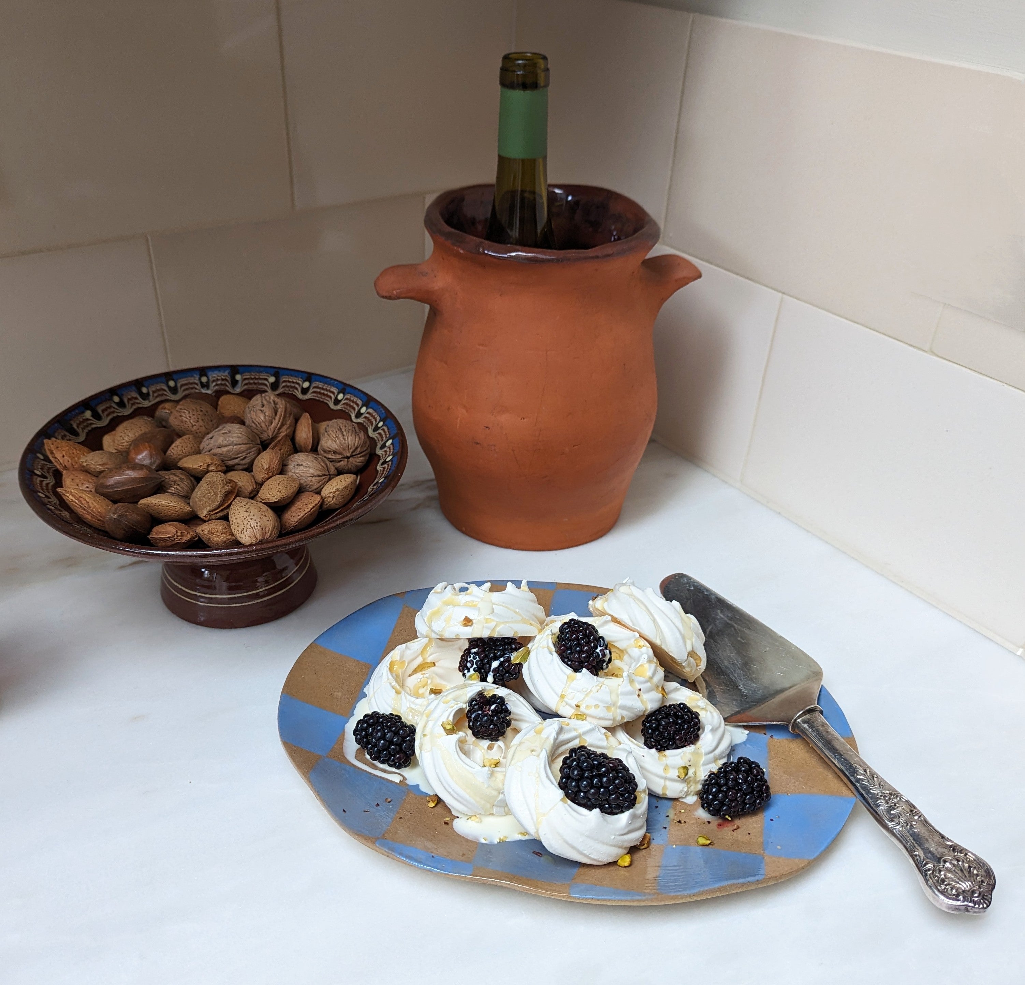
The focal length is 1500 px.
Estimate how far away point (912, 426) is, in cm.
90.1
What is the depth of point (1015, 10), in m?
0.794
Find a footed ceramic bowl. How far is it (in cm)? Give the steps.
Pixel: (240, 566)
Edges: (22, 486), (387, 492)
Span in the image = √((387 - 22)² + (492 - 486)²) = 365 px
Actual span ≈ 21.5 cm
Distance from the camera = focal length · actual span / span in the image = 1500 · 21.5 / 365 = 88.4 cm
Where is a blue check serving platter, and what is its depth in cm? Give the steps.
Pixel: (528, 862)
Edges: (278, 719), (823, 850)
Span in the image = √((823 - 278)² + (850 - 719)²) = 561 px
Actual span ≈ 28.3 cm
Distance from the camera = focal length · actual span / span in the image = 1500 · 28.3 / 561 = 75.7 cm
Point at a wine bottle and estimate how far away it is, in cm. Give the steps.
Pixel: (523, 154)
Edges: (521, 244), (525, 51)
Span in the image = √((525 - 521)² + (244 - 51)²) = 193 px
Actual span ≈ 11.4 cm
Distance from the camera = focal length · actual span / span in the image = 1500 · 11.4 / 193 = 88.6 cm
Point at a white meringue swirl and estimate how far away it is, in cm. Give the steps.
Pixel: (467, 755)
Edges: (467, 681), (469, 837)
Span in the image = √((469 - 467)² + (837 - 681)²) = 156 px
Actual span ≈ 7.8 cm
Distance from the camera = focal length · actual span / span in the image = 1500 · 7.8 / 156 = 75.0 cm
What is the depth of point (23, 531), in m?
0.963
